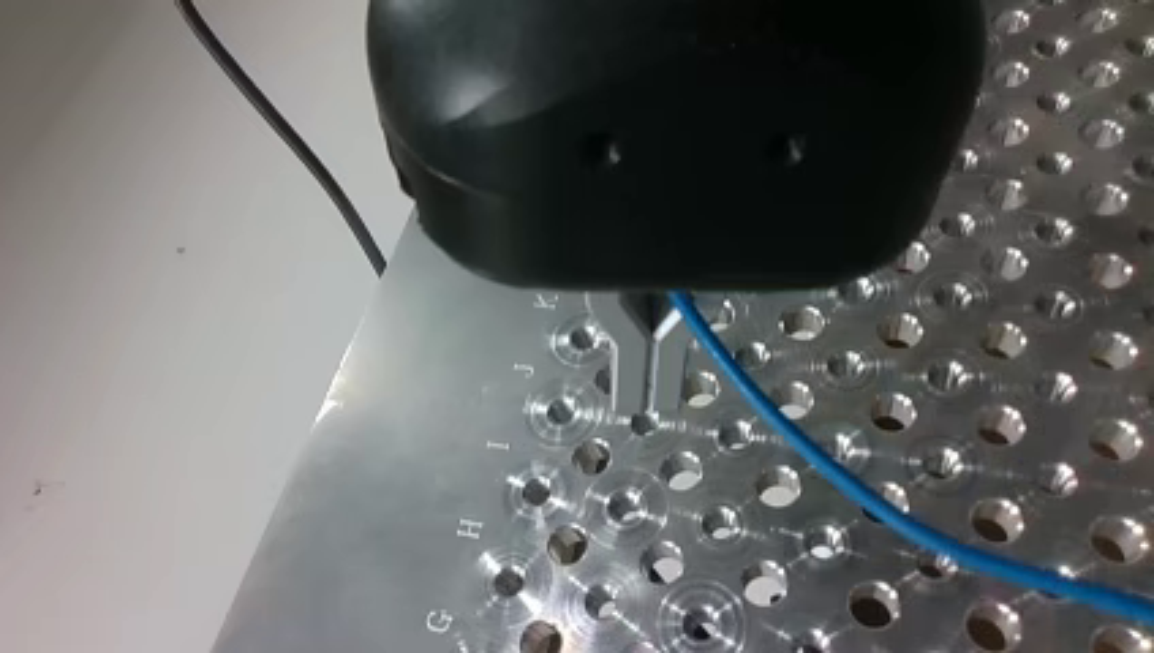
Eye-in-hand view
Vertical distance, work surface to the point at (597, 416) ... 0.0 centimeters
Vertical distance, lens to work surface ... 16.5 centimeters
